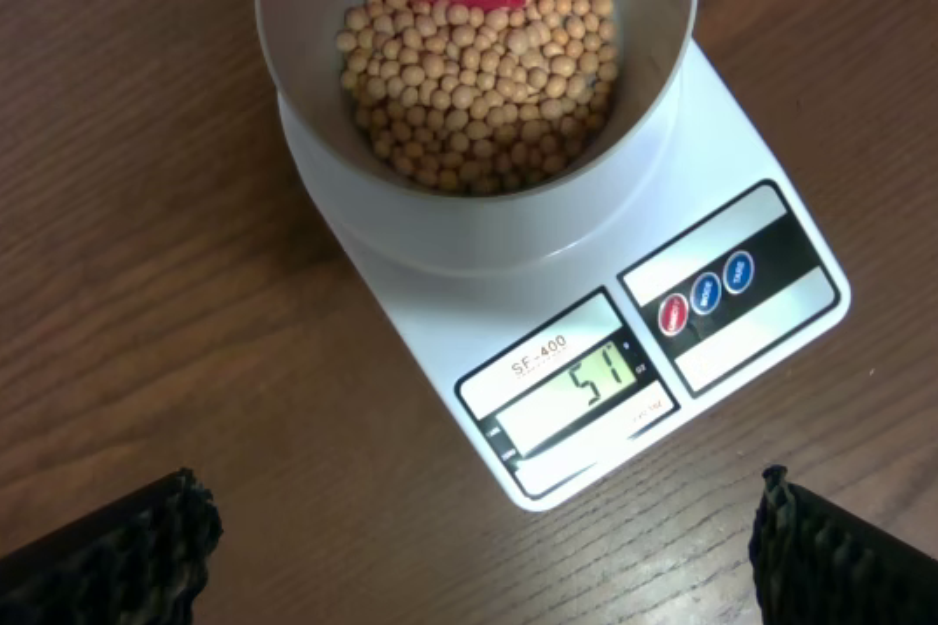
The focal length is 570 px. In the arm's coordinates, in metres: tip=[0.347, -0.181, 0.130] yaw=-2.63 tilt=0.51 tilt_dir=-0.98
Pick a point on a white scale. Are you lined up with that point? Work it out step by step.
White scale: at (579, 350)
Going straight down, the gripper lands at: (498, 422)
Error right in the image ≈ 0.030 m
Error up in the image ≈ 0.028 m
Image right, in the arm's axes = (cos(yaw), sin(yaw)) = (cos(-2.63), sin(-2.63)) = (-0.872, -0.490)
Image up, in the arm's axes = (-sin(yaw), cos(yaw)) = (0.490, -0.872)
Move = error right · image right + error up · image up = 0.030 · (-0.872, -0.490) + 0.028 · (0.490, -0.872) = (-0.012, -0.039) m
Goal = tip + move = (0.347, -0.181) + (-0.012, -0.039) = (0.335, -0.220) m
Length of the move = √((-0.012)² + (-0.039)²) = 0.041 m
Lined up (within 0.02 m)? 0.041 ≥ 0.02, so no
